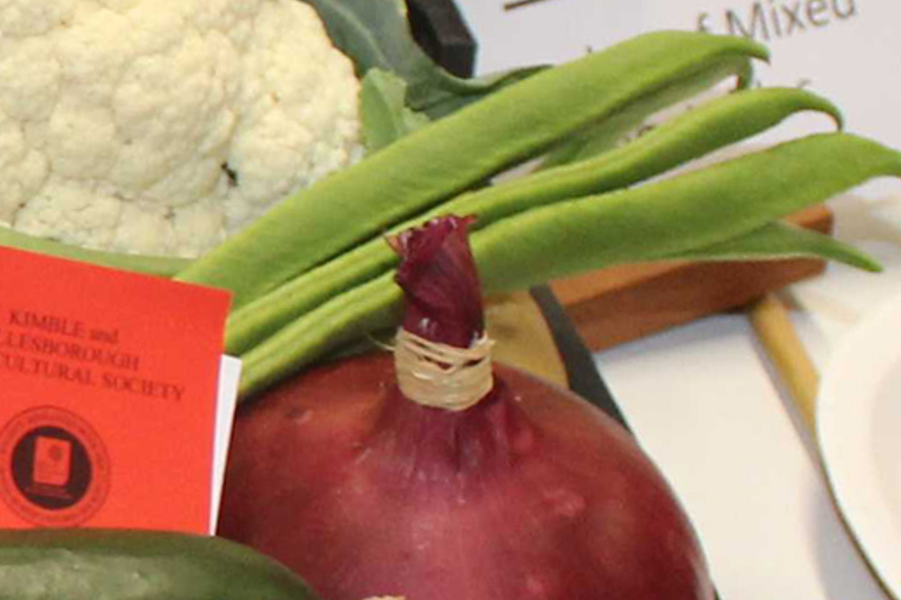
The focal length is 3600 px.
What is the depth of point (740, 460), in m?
0.981
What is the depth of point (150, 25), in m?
0.850
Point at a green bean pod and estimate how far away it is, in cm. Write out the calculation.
Pixel: (547, 188)
Opposite edges: (225, 331), (807, 93)
Apparent span = √((807 - 225)² + (331 - 93)²) = 629 px
Real span ≈ 14.6 cm
Depth = focal length × real span / apparent span = 3600 × 14.6 / 629 = 83.6 cm
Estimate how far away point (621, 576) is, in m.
0.781
